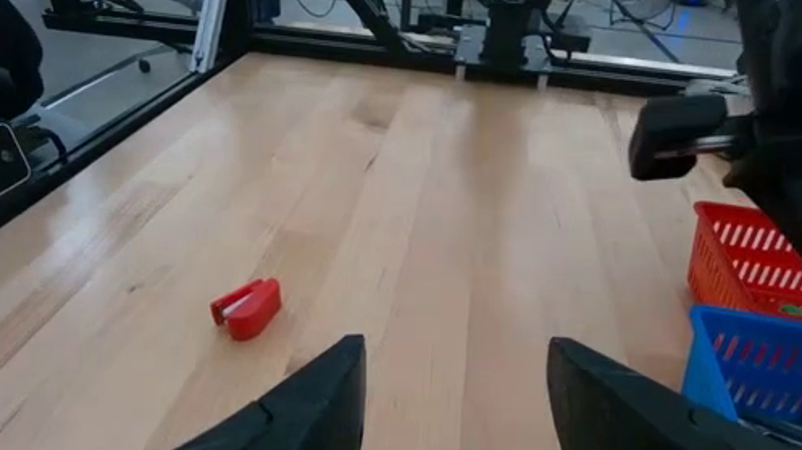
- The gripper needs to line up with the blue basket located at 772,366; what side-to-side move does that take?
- 0.169 m to the right
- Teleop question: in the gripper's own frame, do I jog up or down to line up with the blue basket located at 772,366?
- Down
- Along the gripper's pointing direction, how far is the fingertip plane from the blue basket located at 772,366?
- About 0.129 m
